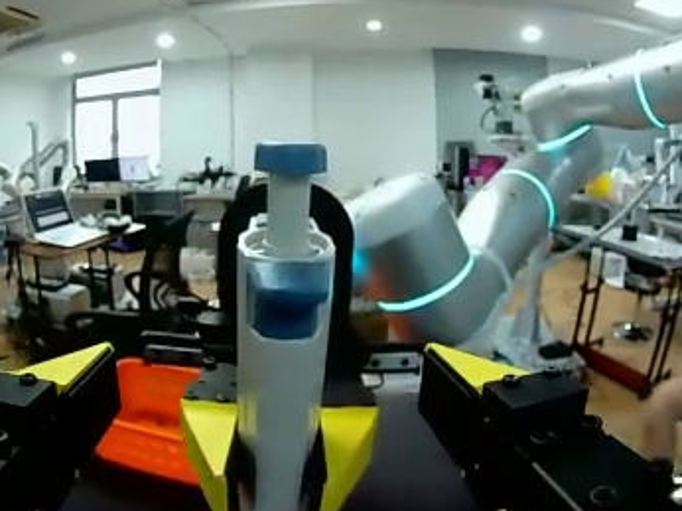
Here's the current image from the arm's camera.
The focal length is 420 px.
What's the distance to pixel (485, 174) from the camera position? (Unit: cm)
Pixel (485, 174) sits about 497.3 centimetres away.
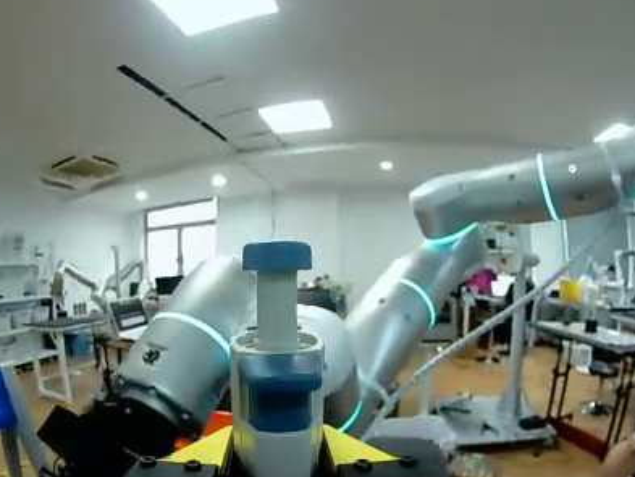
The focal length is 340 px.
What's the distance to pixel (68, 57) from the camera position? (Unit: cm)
Pixel (68, 57) sits about 159.1 centimetres away.
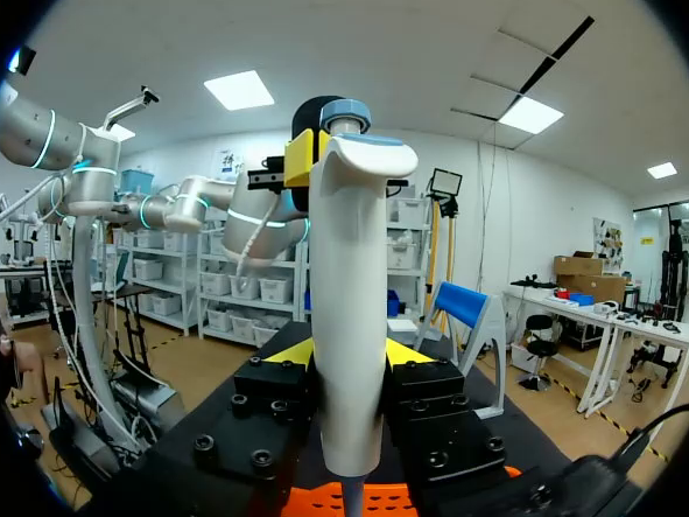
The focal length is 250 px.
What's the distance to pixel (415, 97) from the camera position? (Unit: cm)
Pixel (415, 97) sits about 196.6 centimetres away.
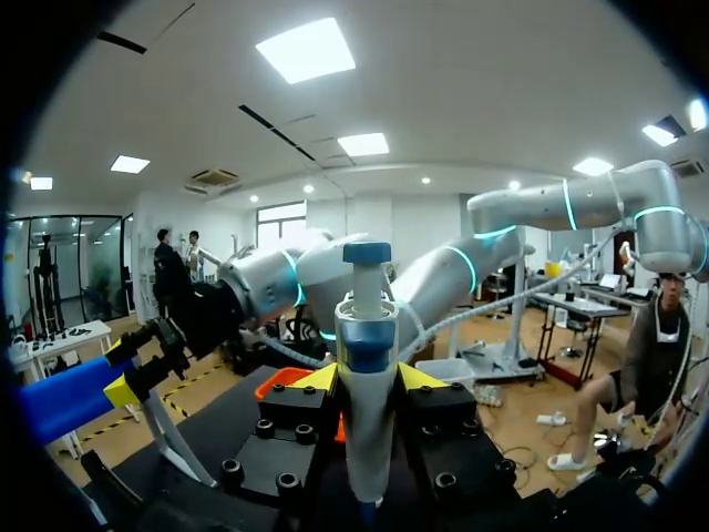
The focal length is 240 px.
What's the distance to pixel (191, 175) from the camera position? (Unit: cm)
Pixel (191, 175) sits about 284.0 centimetres away.
